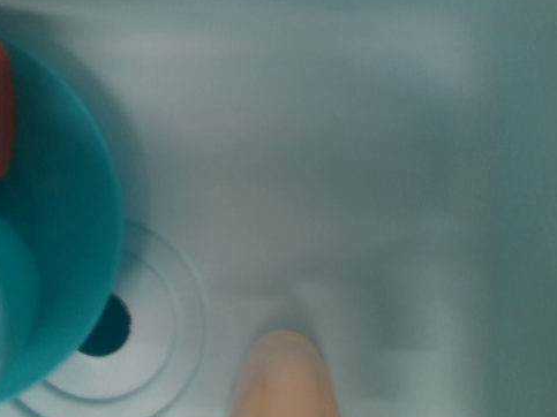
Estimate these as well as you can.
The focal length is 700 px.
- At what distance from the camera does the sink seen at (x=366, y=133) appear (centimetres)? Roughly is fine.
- About 18 cm
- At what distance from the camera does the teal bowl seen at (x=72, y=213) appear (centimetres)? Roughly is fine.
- About 17 cm
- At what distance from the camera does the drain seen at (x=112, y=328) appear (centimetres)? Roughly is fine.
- About 18 cm
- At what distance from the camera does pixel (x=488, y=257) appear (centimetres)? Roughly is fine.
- About 17 cm
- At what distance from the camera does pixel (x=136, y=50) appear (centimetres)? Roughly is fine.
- About 18 cm
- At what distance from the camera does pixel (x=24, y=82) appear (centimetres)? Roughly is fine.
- About 17 cm
